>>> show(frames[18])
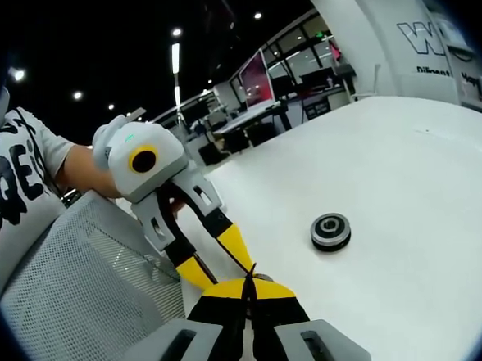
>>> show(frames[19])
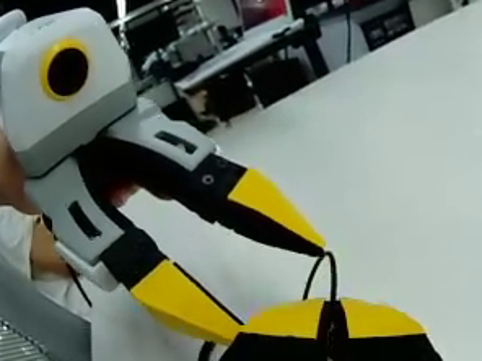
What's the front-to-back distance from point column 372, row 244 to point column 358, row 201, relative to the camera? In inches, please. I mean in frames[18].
Depth difference is 2.3 inches.

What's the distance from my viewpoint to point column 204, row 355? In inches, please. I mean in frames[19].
Approximately 7.5 inches.

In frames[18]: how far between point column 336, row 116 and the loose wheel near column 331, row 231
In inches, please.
approx 23.9 inches

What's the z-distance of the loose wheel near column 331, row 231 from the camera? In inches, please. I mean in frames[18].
It's 5.6 inches away.

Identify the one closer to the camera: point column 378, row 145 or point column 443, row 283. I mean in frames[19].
Should be point column 443, row 283.

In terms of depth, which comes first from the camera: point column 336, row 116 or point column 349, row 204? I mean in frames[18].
point column 349, row 204

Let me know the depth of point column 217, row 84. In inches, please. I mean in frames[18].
Approximately 186.0 inches.

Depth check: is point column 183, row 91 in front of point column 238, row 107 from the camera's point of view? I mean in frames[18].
yes

